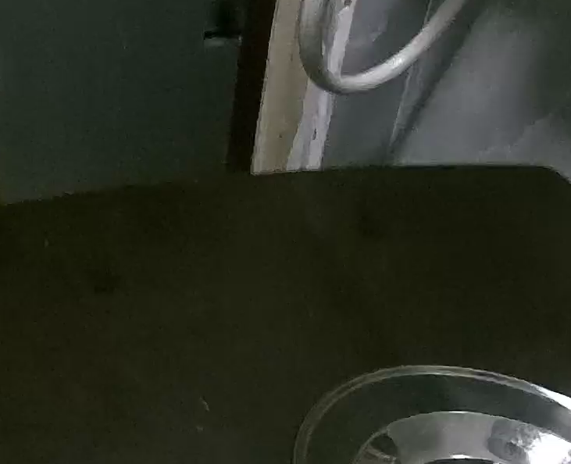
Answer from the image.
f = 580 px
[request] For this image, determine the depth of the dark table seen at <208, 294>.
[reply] Somewhere near 275 mm.
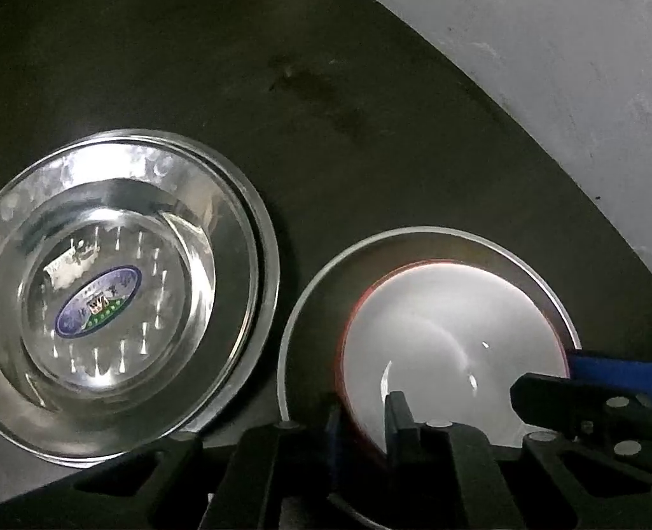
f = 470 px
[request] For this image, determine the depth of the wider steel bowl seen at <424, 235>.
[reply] Somewhere near 194 mm.
